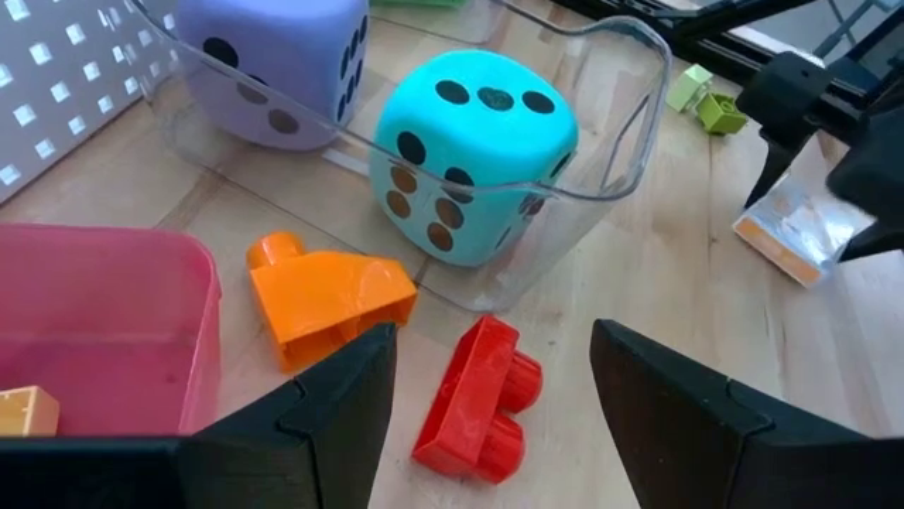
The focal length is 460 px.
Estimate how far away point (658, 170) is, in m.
0.36
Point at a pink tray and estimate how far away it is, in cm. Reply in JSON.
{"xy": [99, 318], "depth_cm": 18.0}
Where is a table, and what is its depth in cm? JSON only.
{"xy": [664, 269], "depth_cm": 30.1}
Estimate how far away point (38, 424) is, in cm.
15.2
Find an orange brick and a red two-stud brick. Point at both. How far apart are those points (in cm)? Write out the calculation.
Orange brick: at (328, 299), depth ≈ 19.5 cm
Red two-stud brick: at (480, 400), depth ≈ 18.4 cm
Gap in the image plane ≈ 7.6 cm
Depth gap = 19.5 − 18.4 = 1.1 cm
Distance = √(gap in the image plane² + depth gap²) = √(7.6² + 1.1²) = 7.7 cm
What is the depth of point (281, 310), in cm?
18.6
